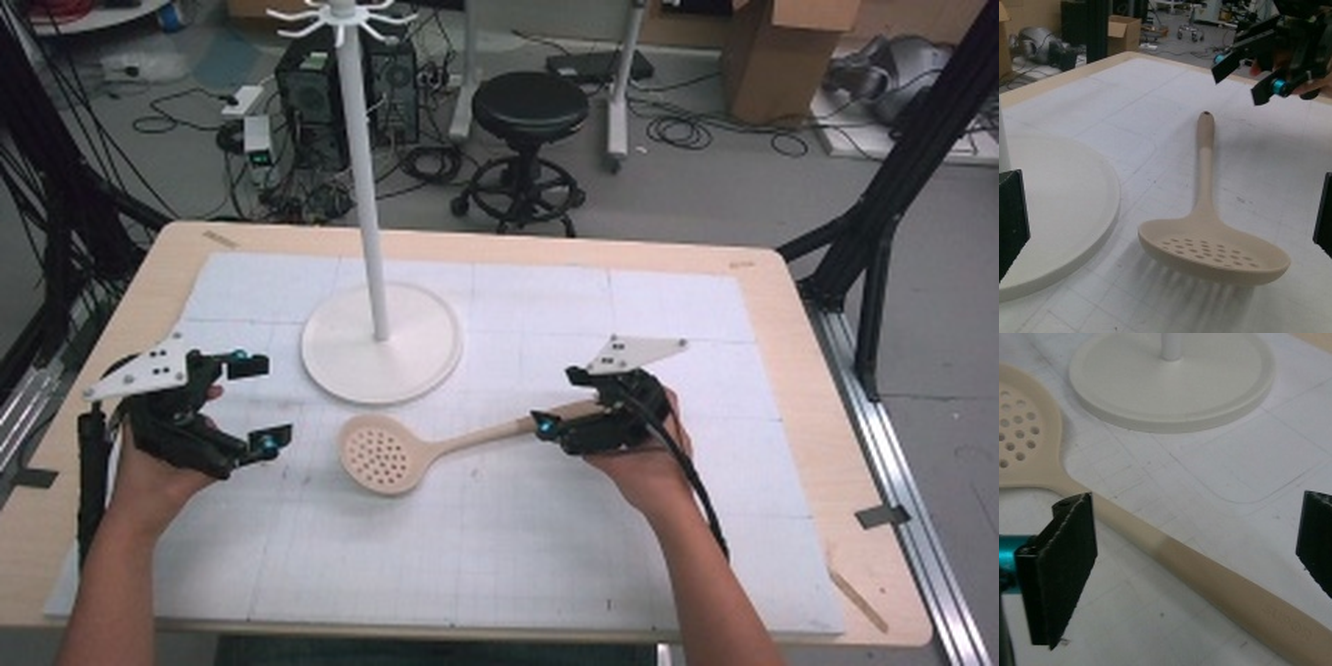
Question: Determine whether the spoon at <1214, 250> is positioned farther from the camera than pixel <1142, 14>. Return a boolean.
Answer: false

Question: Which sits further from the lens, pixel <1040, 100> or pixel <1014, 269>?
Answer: pixel <1040, 100>

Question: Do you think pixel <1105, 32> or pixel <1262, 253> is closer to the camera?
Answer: pixel <1262, 253>

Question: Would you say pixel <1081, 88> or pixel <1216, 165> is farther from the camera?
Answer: pixel <1081, 88>

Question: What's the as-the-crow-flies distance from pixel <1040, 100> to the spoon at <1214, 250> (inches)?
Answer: approx. 14.1 inches

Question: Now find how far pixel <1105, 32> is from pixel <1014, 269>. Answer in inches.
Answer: approx. 57.2 inches

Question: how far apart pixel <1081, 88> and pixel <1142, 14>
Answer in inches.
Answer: approx. 134.5 inches

